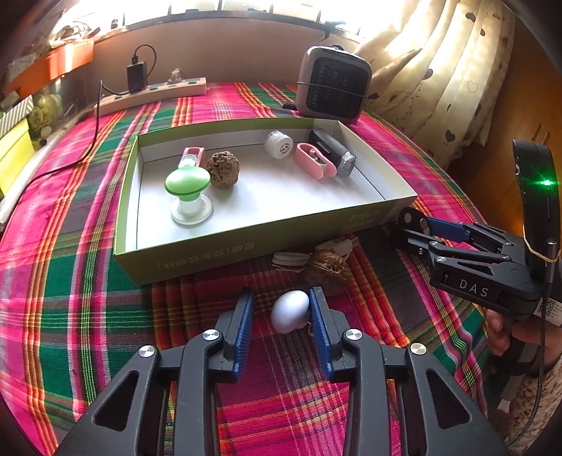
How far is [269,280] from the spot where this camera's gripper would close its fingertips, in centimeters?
1.3

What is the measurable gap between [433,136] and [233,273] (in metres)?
0.94

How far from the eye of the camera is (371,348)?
69 millimetres

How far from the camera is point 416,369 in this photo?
2.10 inches

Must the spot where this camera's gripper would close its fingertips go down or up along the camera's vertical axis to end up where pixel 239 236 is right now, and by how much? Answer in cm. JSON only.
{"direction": "up", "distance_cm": 3.6}

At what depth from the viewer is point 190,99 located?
1.072 feet

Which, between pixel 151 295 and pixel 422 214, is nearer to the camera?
pixel 151 295

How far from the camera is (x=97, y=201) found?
15.0cm

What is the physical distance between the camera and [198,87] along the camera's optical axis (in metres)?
0.34

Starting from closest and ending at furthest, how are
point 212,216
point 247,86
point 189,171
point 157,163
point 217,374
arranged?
point 217,374
point 189,171
point 212,216
point 157,163
point 247,86

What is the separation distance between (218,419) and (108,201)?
0.20m

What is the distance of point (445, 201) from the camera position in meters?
0.26

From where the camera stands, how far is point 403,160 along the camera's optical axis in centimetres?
30.6

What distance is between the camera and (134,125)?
0.24m

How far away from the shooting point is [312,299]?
10.8 cm

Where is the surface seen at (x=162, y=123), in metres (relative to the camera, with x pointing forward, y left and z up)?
(0.249, 0.172, 0.167)

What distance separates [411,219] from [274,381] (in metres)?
0.17

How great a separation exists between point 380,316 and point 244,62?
2.122 ft

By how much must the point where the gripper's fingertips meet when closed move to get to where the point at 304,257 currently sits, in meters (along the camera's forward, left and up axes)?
(0.015, -0.016, 0.022)

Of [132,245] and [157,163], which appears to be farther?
[157,163]

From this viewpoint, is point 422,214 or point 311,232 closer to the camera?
point 311,232

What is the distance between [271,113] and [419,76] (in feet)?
1.78

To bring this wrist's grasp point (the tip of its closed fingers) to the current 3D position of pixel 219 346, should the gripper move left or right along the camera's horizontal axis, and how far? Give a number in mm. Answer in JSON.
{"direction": "left", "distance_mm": 24}

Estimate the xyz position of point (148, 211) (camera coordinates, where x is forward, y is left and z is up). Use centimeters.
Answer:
(15.0, 10.7, 2.2)

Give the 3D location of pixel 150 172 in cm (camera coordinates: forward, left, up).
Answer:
(17.8, 12.8, 6.5)

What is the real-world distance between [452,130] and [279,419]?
1008 millimetres

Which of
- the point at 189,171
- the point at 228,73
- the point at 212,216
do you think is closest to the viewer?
the point at 189,171
